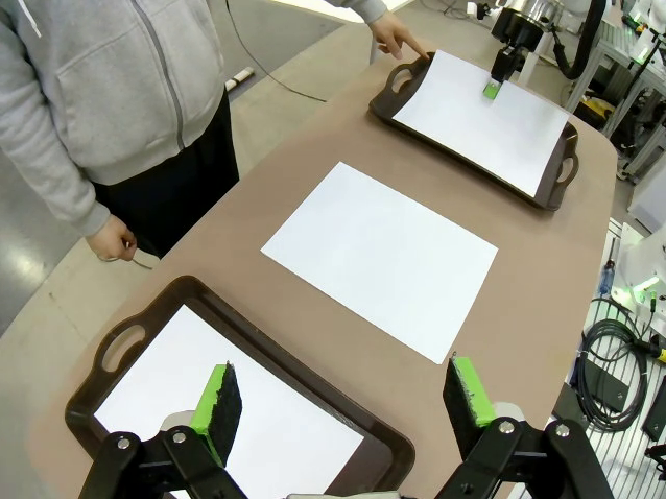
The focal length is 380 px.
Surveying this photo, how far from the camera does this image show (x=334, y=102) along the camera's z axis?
71.3 centimetres

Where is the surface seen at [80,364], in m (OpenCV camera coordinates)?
(-0.370, 0.163, 0.445)

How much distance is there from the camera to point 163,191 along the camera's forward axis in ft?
2.071

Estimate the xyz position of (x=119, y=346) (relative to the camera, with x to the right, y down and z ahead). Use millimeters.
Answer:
(-302, 133, 460)

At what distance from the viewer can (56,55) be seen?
34.5 cm

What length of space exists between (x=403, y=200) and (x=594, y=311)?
50.5 cm

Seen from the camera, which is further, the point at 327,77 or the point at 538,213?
the point at 327,77

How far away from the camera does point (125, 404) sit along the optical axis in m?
0.426

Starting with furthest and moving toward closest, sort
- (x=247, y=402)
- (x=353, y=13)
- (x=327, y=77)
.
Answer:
(x=327, y=77)
(x=353, y=13)
(x=247, y=402)

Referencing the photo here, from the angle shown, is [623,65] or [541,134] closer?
[541,134]

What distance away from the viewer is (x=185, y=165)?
633 mm

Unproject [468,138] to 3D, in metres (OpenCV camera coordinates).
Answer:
(0.259, -0.216, 0.673)

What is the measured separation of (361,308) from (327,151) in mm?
291

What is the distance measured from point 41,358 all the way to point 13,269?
58.9cm

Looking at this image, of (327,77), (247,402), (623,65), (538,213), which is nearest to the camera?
(247,402)

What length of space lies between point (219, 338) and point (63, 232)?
172.8 cm

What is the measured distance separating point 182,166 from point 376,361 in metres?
0.467

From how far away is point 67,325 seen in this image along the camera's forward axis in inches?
55.22

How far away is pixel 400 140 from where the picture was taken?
66.7cm

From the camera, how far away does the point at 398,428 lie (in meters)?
0.431

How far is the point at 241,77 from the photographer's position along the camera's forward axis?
201.7cm

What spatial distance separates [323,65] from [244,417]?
2.240m

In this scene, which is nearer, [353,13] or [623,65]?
[353,13]
